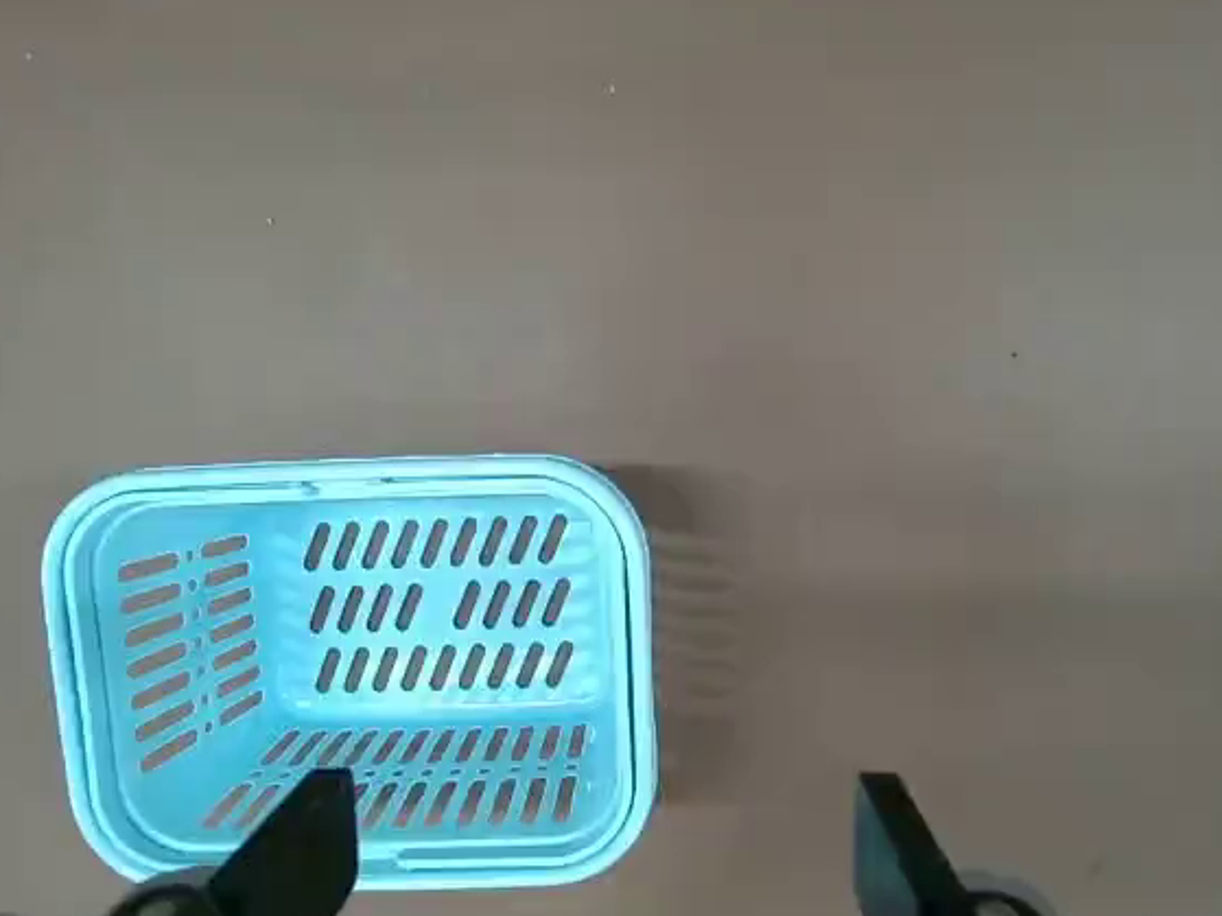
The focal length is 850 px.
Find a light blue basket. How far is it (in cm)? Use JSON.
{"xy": [425, 624], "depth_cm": 62.9}
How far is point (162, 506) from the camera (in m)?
0.498
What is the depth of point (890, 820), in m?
0.119
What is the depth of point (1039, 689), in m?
0.628
